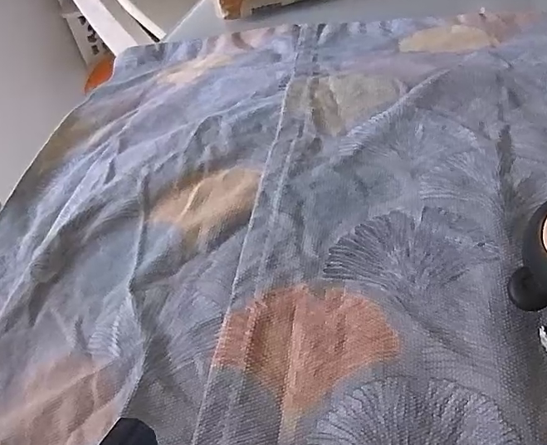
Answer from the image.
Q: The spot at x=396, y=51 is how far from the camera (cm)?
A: 26.3 cm or so.
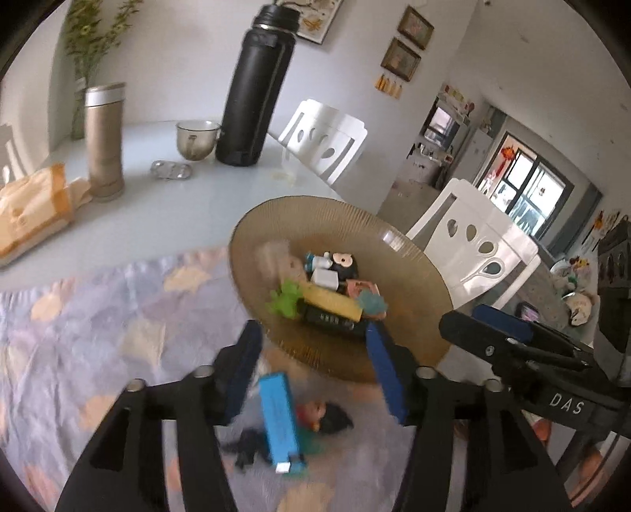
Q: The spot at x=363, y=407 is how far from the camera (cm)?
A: 20.7 cm or so.
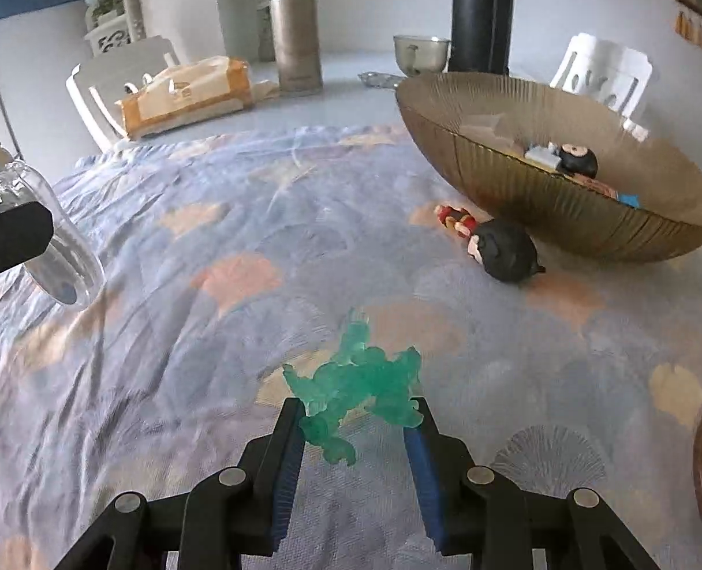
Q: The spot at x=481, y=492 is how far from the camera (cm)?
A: 6.6 cm or so.
